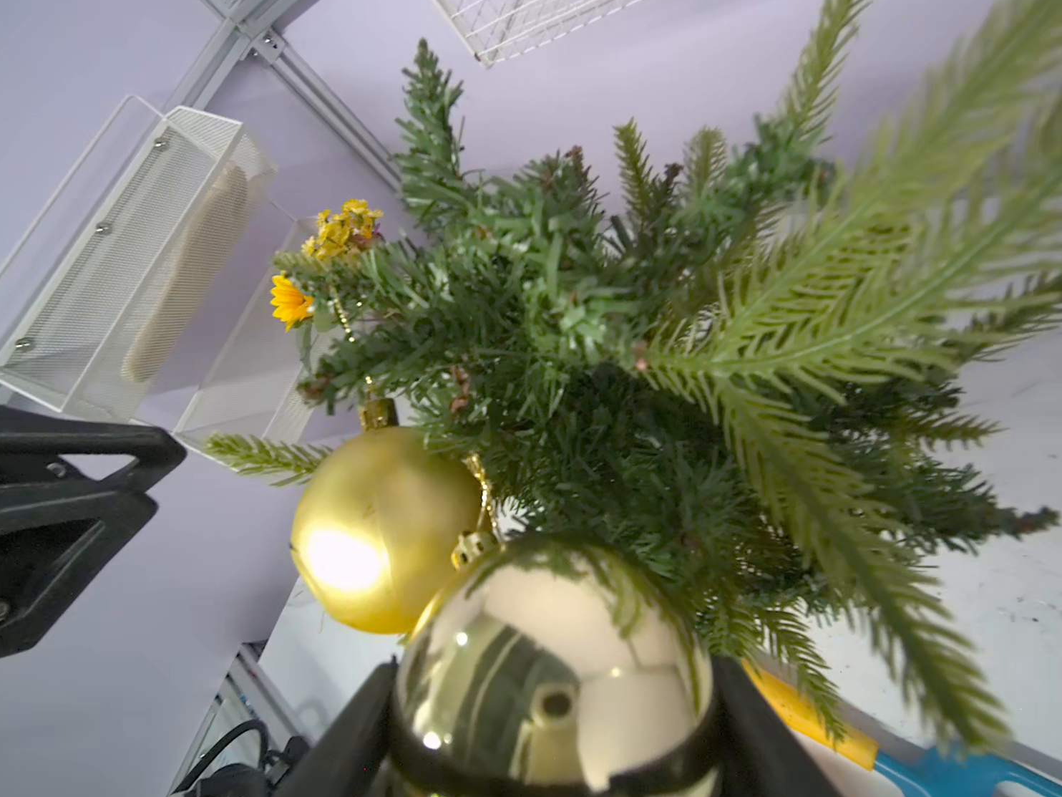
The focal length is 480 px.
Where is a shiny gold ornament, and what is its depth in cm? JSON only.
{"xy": [551, 700], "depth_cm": 7.0}
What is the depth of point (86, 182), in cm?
54.2
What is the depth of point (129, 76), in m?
0.557
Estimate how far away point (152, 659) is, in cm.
66.7
